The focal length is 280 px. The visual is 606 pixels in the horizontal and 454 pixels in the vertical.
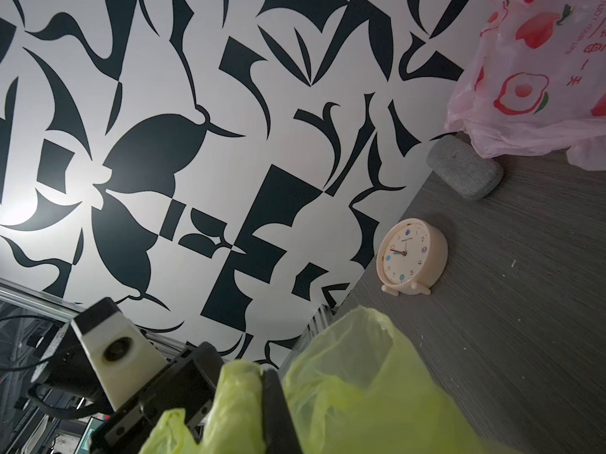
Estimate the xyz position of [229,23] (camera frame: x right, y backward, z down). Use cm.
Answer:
(-13.7, -48.6, -34.7)

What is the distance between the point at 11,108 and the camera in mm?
461

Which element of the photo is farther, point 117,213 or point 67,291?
point 67,291

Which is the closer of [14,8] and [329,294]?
[14,8]

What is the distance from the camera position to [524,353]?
0.336 meters

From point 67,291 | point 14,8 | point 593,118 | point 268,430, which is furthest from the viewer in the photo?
point 67,291

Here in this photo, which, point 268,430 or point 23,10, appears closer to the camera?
point 268,430

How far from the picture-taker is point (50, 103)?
0.471 meters

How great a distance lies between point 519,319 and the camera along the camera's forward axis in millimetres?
352

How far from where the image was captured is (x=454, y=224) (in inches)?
19.02

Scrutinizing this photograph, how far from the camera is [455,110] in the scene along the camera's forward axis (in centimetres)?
47.8

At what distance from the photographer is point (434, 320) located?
1.467 feet

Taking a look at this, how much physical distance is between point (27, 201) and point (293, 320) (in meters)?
0.681

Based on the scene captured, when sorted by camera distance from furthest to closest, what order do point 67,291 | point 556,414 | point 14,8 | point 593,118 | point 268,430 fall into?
point 67,291
point 14,8
point 593,118
point 556,414
point 268,430

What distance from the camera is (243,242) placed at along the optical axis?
25.53 inches

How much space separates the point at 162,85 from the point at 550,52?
1.992ft

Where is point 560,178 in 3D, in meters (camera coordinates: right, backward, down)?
(0.305, -0.373, -0.054)

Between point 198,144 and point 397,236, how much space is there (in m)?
0.434

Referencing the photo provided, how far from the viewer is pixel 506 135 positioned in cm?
40.6

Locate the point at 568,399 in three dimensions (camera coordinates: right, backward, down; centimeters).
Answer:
(24.6, -29.3, 15.1)

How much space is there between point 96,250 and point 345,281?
0.614m

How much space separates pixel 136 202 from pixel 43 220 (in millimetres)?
215

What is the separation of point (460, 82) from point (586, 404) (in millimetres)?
416
